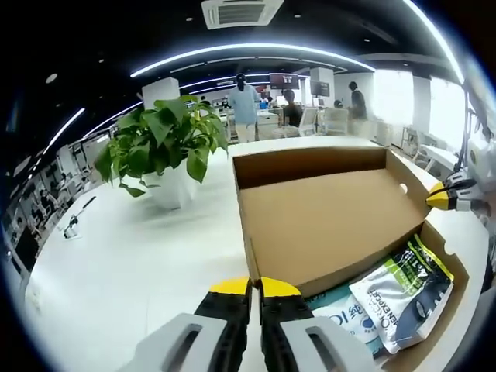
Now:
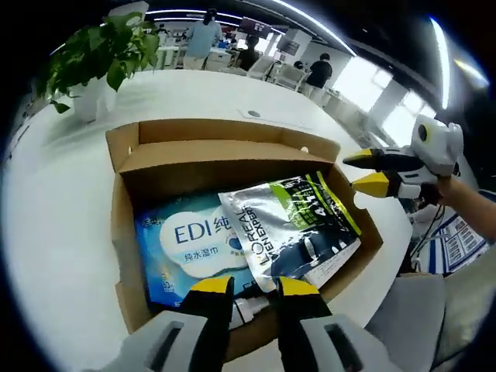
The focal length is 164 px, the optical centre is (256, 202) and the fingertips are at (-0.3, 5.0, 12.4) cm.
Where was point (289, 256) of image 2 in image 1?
[406, 321]
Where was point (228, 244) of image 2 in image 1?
[362, 326]
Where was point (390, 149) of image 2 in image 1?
[455, 177]
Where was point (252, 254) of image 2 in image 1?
[382, 329]
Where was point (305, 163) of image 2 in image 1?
[407, 235]
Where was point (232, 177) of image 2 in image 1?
[356, 267]
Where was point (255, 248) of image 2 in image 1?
[383, 323]
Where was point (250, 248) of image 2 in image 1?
[380, 324]
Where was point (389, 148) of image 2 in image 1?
[453, 176]
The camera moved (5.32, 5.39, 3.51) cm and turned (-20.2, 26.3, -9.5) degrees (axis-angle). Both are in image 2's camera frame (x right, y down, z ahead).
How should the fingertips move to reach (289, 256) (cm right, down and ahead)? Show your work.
Match in image 1: (406, 321)
Lens distortion: too large to triangulate
Estimated depth: about 14.8 cm
Right of the camera: about 3.2 cm
Down from the camera: about 5.1 cm
Offset = (right, down, depth) - fingertips = (3.2, 5.1, 14.8) - (-0.3, 5.0, 12.4) = (3.5, 0.1, 2.4) cm
Would closing now pinch that exact spot? no
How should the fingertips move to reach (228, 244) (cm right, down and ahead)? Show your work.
Match in image 1: (362, 326)
Lens distortion: too large to triangulate
Estimated depth: about 15.3 cm
Right of the camera: about -2.7 cm
Down from the camera: about 4.1 cm
Offset = (right, down, depth) - fingertips = (-2.7, 4.1, 15.3) - (-0.3, 5.0, 12.4) = (-2.4, -0.9, 2.9) cm
Would closing now pinch that exact spot? no
